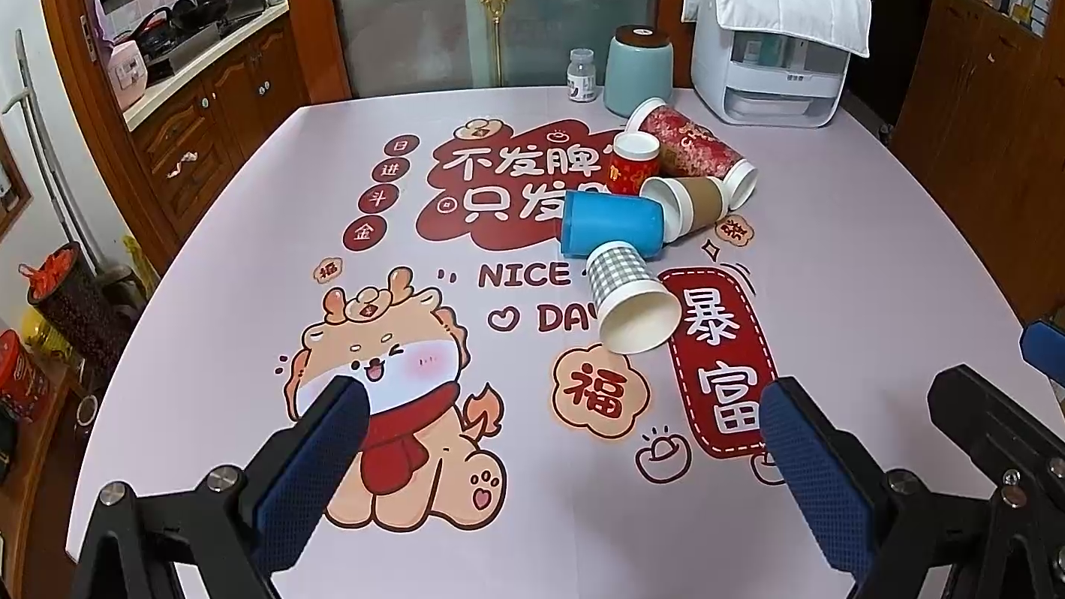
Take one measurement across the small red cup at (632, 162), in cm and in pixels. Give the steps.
Real span ≈ 5.8 cm
Edges: (609, 159), (658, 167)
Span in the image = √((658 - 609)² + (167 - 159)²) = 50 px
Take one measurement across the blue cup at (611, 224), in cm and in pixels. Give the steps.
Real span ≈ 10.2 cm
Edges: (561, 224), (663, 225)
Span in the image = √((663 - 561)² + (225 - 224)²) = 102 px
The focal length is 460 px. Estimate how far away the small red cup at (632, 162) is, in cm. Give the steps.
Depth = focal length · real span / span in the image = 460 · 5.8 / 50 = 53.4 cm
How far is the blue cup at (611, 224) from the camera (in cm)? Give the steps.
Depth = focal length · real span / span in the image = 460 · 10.2 / 102 = 46.0 cm
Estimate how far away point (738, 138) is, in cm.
68.8
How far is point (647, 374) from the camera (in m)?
0.386
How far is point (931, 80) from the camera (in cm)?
157.5
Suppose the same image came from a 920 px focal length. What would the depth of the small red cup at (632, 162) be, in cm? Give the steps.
Depth = focal length · real span / span in the image = 920 · 5.8 / 50 = 106.7 cm
